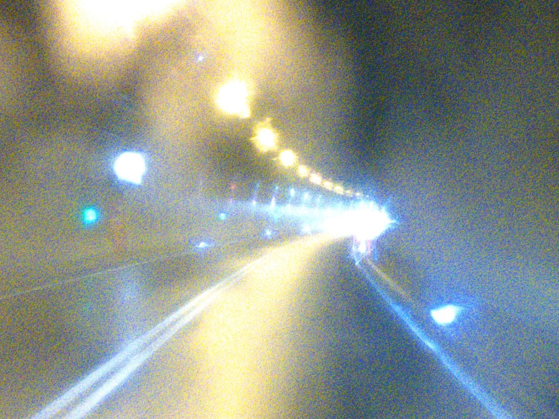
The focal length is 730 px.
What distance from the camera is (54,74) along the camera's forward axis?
18027 millimetres

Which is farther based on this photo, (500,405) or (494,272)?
(494,272)

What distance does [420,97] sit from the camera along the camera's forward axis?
1882cm

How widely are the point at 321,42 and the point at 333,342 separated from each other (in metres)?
8.09

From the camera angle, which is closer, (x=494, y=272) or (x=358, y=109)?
(x=494, y=272)

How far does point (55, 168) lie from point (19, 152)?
7.94 feet

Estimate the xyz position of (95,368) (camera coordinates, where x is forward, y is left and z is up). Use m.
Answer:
(6.82, 1.70, -1.41)

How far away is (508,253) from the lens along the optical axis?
11.8 metres

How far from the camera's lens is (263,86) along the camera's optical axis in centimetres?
2113

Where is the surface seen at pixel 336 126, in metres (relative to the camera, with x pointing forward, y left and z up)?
(29.59, -2.31, 3.22)

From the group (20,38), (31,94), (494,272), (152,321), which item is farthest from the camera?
(31,94)

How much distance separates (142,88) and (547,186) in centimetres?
1381

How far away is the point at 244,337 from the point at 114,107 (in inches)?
613

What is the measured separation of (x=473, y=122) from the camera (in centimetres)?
1400

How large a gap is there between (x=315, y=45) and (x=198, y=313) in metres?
6.87

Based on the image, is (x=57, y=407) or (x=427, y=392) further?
(x=427, y=392)

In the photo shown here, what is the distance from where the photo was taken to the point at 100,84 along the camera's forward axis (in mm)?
20264

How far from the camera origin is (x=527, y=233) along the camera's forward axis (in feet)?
35.1

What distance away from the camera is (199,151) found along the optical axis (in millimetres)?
38083

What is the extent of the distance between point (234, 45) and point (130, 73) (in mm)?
3858

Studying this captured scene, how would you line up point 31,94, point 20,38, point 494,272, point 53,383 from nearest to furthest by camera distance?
point 53,383
point 494,272
point 20,38
point 31,94

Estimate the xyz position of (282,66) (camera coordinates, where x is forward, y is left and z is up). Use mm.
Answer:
(17999, -72, 3369)

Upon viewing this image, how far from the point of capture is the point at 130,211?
28215 mm
